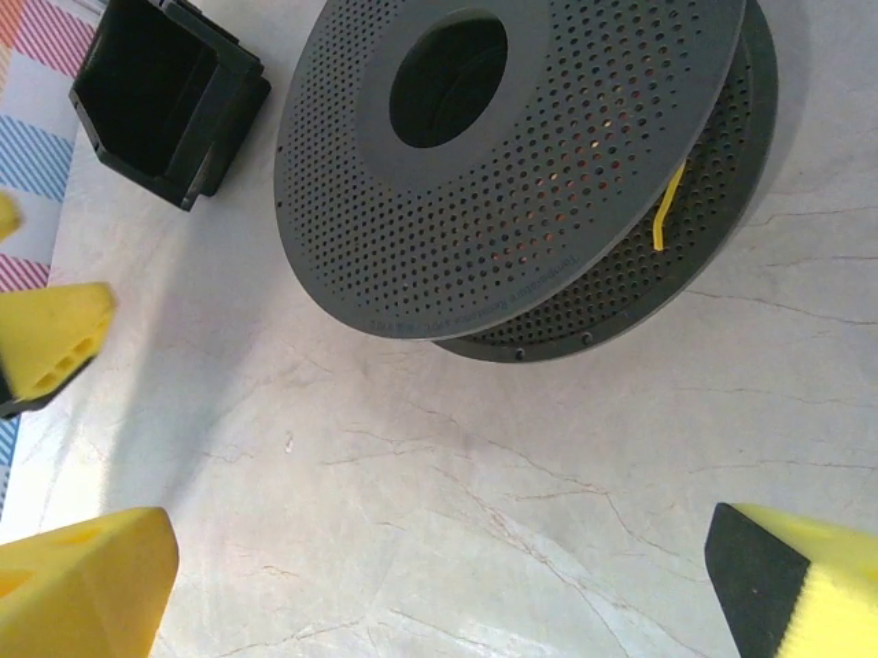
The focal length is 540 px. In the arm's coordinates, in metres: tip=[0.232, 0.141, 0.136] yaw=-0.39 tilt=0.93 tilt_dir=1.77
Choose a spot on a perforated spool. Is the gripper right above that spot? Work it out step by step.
Perforated spool: pixel (441, 240)
Spot straight below the gripper: (653, 505)
Offset right in the picture ≈ -0.042 m
Offset up in the picture ≈ 0.089 m
Picture right, in the arm's axes = (cos(yaw), sin(yaw)) = (cos(-0.39), sin(-0.39)) = (0.925, -0.380)
Picture up, in the arm's axes = (-sin(yaw), cos(yaw)) = (0.380, 0.925)
Move = offset right × picture right + offset up × picture up = -0.042 × (0.925, -0.380) + 0.089 × (0.380, 0.925) = (-0.005, 0.098) m
Goal = tip + move = (0.232, 0.141) + (-0.005, 0.098) = (0.227, 0.239) m
Length of the move = √((-0.005)² + 0.098²) = 0.098 m
Lined up (within 0.02 m)? 0.098 ≥ 0.02, so no
